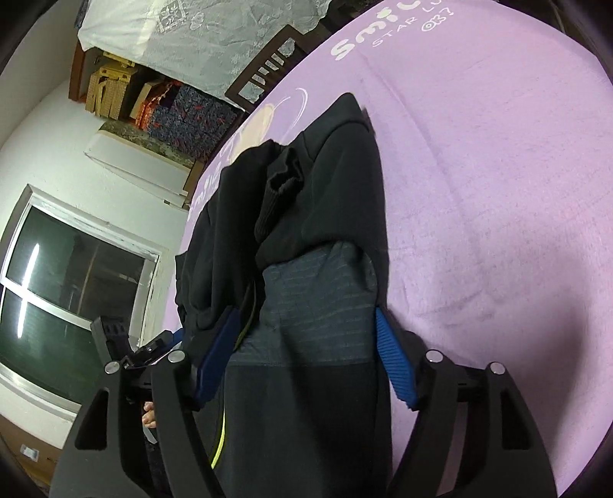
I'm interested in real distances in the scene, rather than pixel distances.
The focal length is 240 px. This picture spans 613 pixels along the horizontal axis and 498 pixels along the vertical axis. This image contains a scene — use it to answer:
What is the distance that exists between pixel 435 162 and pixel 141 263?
1.552m

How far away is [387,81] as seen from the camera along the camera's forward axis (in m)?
0.182

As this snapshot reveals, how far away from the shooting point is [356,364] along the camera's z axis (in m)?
0.105

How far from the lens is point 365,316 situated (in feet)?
0.366

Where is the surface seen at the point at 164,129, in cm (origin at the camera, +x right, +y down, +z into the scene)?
(-91.9, -79.6, 119.9)

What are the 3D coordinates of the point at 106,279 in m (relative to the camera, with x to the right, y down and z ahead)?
(-1.180, 0.173, 1.027)

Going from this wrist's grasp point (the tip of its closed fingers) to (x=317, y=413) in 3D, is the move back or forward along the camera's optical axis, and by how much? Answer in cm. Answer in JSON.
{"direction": "back", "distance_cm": 2.3}

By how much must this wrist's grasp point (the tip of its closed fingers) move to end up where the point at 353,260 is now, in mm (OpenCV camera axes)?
(26, -31, 1)

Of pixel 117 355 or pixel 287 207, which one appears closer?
pixel 287 207

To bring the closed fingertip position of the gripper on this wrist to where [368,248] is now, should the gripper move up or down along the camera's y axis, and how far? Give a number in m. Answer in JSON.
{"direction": "up", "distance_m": 0.038}

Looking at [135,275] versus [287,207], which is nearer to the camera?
[287,207]

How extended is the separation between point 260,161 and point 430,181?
0.558ft

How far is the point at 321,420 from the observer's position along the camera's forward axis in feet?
0.337

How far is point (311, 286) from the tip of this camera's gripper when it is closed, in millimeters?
24

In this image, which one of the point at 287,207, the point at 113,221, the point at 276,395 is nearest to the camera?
the point at 276,395

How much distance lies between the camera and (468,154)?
0.338ft

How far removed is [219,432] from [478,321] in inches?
9.62

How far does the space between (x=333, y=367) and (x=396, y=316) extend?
4.3 cm

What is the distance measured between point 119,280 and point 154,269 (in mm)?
251

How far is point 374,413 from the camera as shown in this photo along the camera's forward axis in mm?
91

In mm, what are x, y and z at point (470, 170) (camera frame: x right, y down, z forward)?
(92, -44, 101)

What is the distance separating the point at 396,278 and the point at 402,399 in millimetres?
69

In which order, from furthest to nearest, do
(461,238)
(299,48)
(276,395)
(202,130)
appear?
(202,130), (299,48), (276,395), (461,238)

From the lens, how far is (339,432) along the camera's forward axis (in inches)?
3.68

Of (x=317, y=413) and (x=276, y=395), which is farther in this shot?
(x=276, y=395)

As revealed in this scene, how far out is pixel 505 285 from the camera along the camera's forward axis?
0.074 metres

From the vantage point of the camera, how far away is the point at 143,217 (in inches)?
46.68
